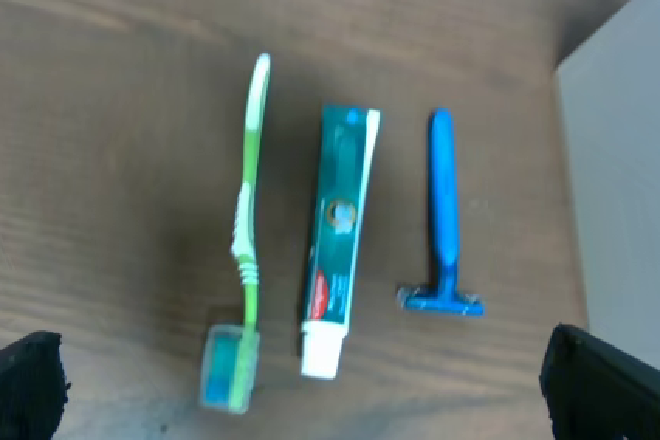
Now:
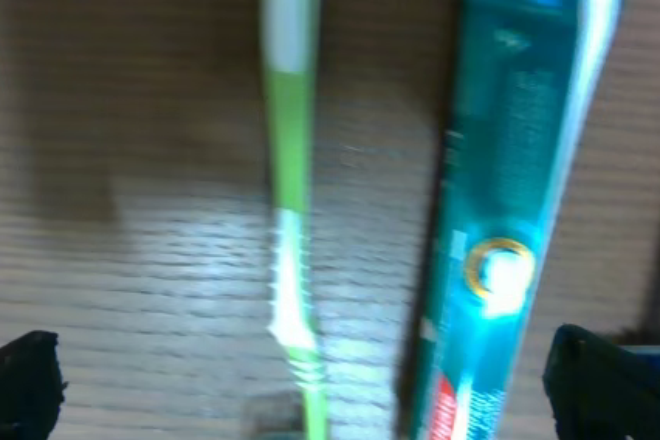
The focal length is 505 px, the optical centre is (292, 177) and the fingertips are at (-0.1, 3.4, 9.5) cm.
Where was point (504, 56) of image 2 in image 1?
[339, 135]
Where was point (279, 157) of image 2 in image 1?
[245, 159]
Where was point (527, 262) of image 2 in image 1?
[352, 210]
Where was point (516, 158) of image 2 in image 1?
[346, 168]
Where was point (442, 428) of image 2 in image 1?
[318, 297]
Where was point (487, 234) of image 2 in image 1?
[335, 197]
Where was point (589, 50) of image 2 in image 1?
[371, 135]
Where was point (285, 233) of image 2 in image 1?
[244, 191]
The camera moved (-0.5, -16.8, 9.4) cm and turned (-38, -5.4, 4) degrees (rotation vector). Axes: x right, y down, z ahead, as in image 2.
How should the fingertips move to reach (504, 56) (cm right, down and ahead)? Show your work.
In image 1: (339, 135)
Lens distortion: small
Without the rotation = (339, 135) rotated by (38, 5.4, -4) degrees = (396, -302)
Disparity in y = -302 - 56 = -358 px
Pixels from centre = -302 - 177 = -479 px
Depth = (focal length * move down - pixels from centre * move ahead) / disparity = (505 * (-16.8) - (-479) * 9.4) / (-358) = (-8484 - (-4502.6)) / (-358) = -3981.4 / (-358) = 11.1 cm
Right of the camera = (x - centre x) * depth / focal length = (504 - 292) * 11.1 / 505 = 4.7 cm
Down from the camera = (y - centre y) * depth / focal length = (56 - 177) * 11.1 / 505 = -2.7 cm
From the fingertips = (right, down, depth) - fingertips = (4.7, -2.7, 11.1) - (-0.1, 3.4, 9.5) = (4.8, -6.1, 1.6) cm
Between the fingers? no
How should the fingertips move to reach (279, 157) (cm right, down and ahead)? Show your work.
In image 1: (245, 159)
Lens distortion: small
Without the rotation = (245, 159) rotated by (38, 5.4, -4) degrees = (272, -243)
Disparity in y = -243 - 157 = -400 px
Pixels from centre = -243 - 177 = -420 px
Depth = (focal length * move down - pixels from centre * move ahead) / disparity = (505 * (-16.8) - (-420) * 9.4) / (-400) = (-8484 - (-3948)) / (-400) = -4536 / (-400) = 11.3 cm
Right of the camera = (x - centre x) * depth / focal length = (279 - 292) * 11.3 / 505 = -0.3 cm
Down from the camera = (y - centre y) * depth / focal length = (157 - 177) * 11.3 / 505 = -0.4 cm
From the fingertips = (right, down, depth) - fingertips = (-0.3, -0.4, 11.3) - (-0.1, 3.4, 9.5) = (-0.2, -3.8, 1.8) cm
Between the fingers? no
